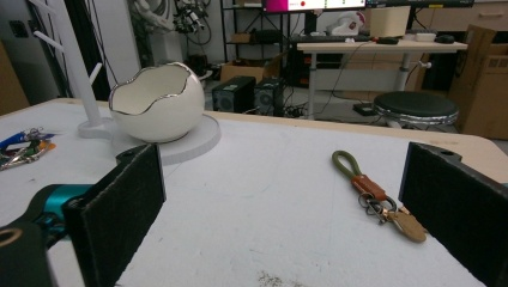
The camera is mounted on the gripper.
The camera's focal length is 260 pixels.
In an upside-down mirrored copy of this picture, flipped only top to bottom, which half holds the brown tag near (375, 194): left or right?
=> right
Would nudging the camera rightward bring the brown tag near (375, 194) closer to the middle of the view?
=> yes
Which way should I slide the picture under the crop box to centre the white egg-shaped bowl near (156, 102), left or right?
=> right
